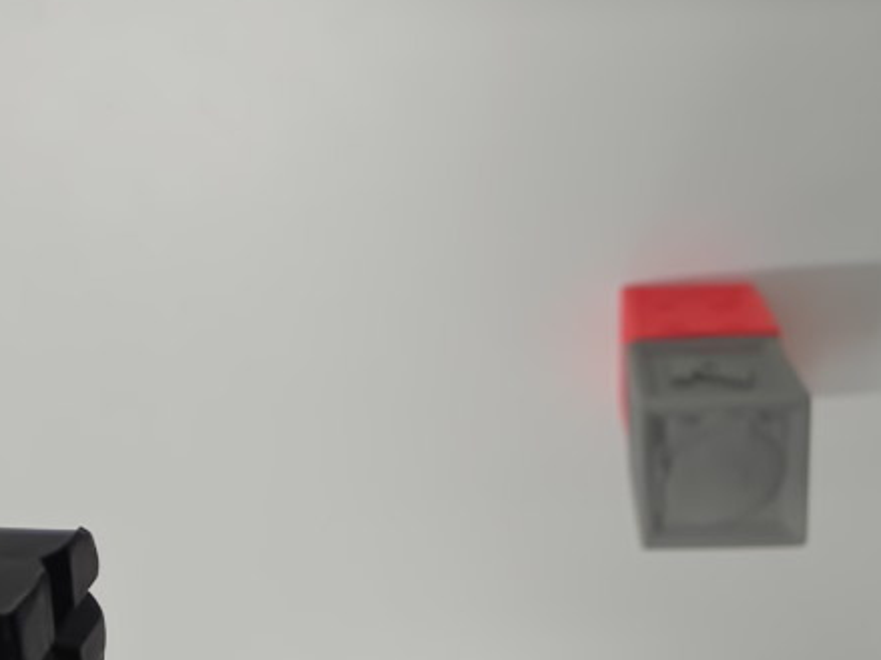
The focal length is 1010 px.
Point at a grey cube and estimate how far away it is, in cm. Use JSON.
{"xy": [719, 406], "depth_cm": 32.1}
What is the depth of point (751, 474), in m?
0.33
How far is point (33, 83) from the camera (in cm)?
39.6
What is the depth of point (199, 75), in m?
0.39
